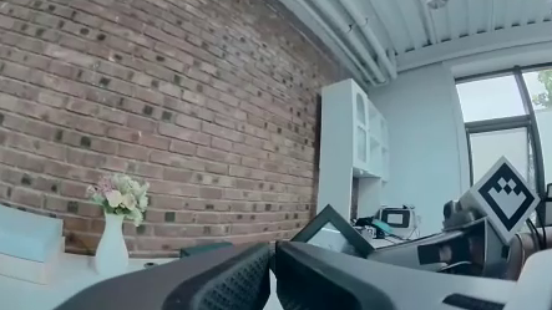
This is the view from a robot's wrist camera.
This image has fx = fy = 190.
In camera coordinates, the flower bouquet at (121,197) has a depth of 424 millimetres.
